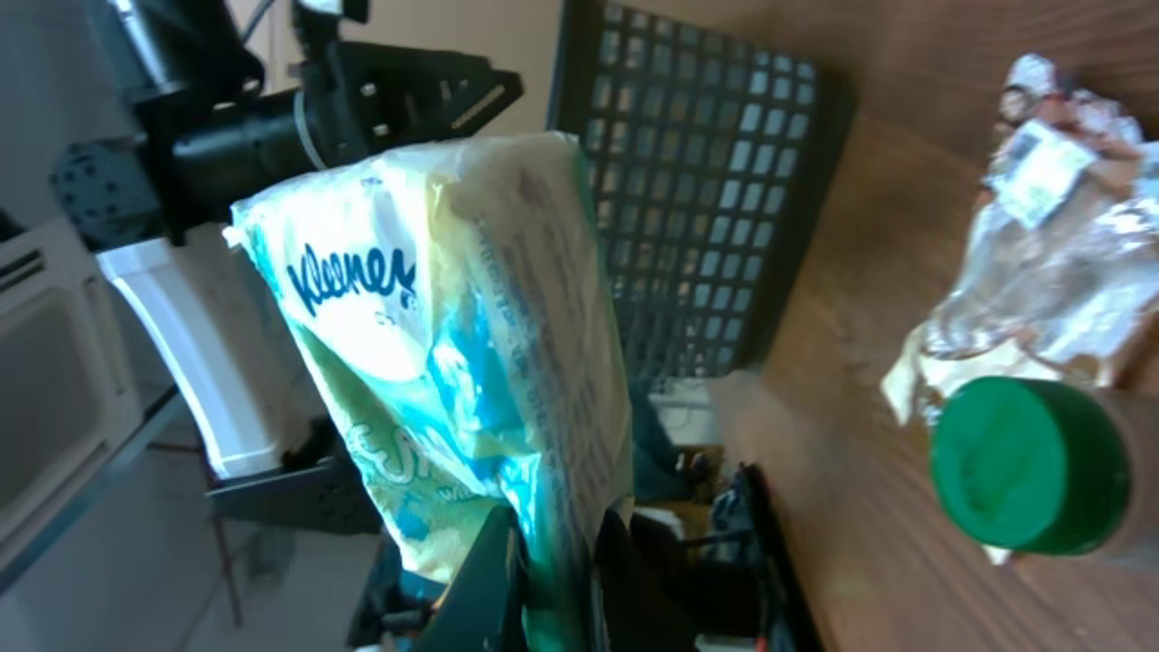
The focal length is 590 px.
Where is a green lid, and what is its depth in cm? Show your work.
Location: (1027, 460)
Endpoints: (1021, 550), (1039, 381)
Span in the image = √((1039 − 1021)² + (550 − 381)²) = 170 px
Actual span ≈ 6.1 cm
Distance from the camera = focal length × actual span ÷ span in the image = 590 × 6.1 ÷ 170 = 21.2 cm
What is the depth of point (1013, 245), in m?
0.295
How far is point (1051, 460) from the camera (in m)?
0.199
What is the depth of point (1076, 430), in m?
0.200
